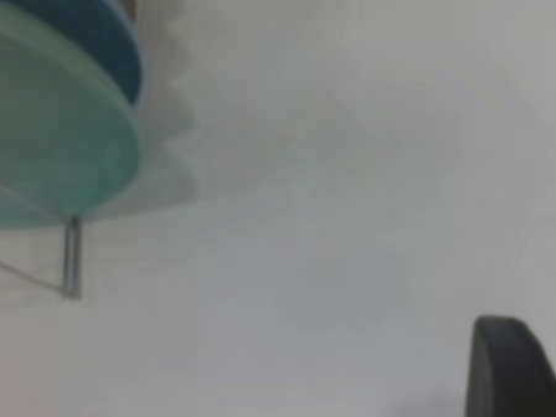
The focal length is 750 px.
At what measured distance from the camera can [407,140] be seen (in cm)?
40.1

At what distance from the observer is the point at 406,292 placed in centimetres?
37.3

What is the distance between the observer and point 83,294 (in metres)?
0.382

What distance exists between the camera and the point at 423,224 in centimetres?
38.5

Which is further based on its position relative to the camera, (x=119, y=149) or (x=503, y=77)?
(x=503, y=77)

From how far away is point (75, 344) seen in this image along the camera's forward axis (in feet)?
1.226

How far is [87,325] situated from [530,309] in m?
0.216

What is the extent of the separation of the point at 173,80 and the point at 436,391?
217 mm

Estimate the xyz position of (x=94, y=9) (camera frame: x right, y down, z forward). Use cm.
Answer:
(-7.0, -7.7, 29.1)

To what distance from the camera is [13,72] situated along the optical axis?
27.5 cm

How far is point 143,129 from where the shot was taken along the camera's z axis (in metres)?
0.413

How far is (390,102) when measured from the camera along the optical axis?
1.345ft

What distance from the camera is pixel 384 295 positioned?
37.3cm

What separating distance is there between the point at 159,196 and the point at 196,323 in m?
0.071

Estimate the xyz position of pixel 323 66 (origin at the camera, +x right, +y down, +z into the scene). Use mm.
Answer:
(25, -80, 420)

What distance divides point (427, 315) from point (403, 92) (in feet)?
0.406

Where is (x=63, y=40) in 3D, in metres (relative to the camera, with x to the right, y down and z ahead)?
(-0.077, -0.061, 0.274)

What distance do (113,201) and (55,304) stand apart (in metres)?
0.060

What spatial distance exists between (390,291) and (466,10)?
0.171 metres

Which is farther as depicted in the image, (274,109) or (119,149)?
(274,109)
